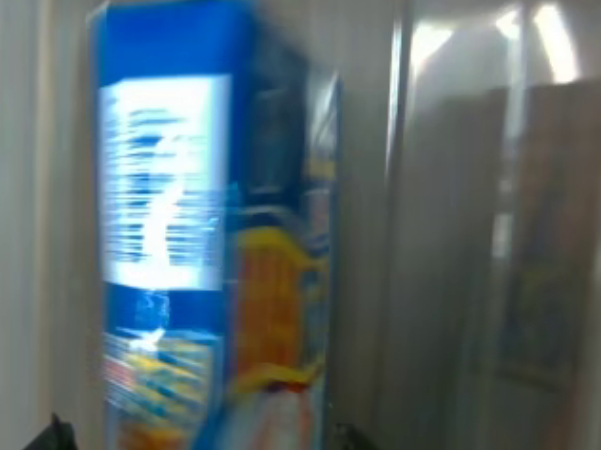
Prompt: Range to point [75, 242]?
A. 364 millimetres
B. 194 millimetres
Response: B

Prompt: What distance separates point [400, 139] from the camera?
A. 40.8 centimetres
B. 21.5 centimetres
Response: B

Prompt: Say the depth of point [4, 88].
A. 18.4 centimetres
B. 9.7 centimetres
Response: A

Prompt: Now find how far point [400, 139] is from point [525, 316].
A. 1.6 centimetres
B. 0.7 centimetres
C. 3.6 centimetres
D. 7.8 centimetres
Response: D

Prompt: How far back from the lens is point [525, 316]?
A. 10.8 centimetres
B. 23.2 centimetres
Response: B

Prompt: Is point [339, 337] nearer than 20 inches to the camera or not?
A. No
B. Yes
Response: B

